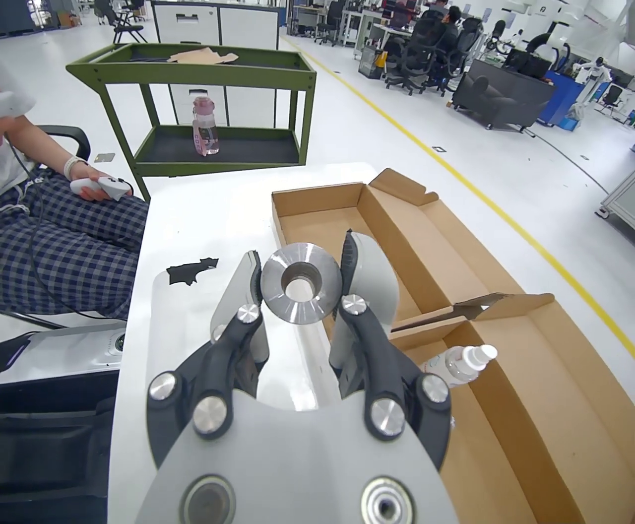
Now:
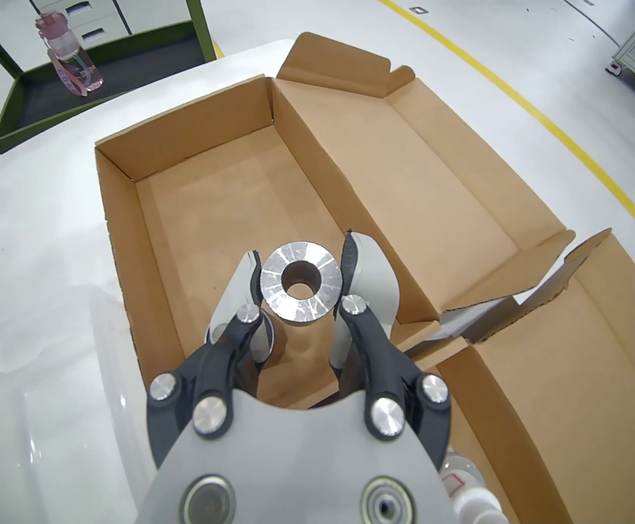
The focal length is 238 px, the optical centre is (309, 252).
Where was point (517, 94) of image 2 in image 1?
[513, 222]
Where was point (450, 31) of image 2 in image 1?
[462, 168]
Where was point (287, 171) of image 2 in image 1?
[364, 232]
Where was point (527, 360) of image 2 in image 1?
[497, 341]
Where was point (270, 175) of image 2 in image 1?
[354, 232]
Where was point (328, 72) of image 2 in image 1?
[393, 187]
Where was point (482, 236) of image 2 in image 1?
[475, 290]
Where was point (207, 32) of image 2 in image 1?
[305, 145]
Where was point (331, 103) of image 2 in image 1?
[393, 203]
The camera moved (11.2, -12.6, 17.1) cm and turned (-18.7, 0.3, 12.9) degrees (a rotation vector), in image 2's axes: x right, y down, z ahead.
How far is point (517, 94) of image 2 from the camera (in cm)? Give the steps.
Same point in image 1: (513, 222)
Lens distortion: too large to triangulate
Depth ≈ 130.4 cm
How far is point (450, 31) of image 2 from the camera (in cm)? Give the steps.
Same point in image 1: (462, 168)
Lens distortion: too large to triangulate
Depth ≈ 153.6 cm
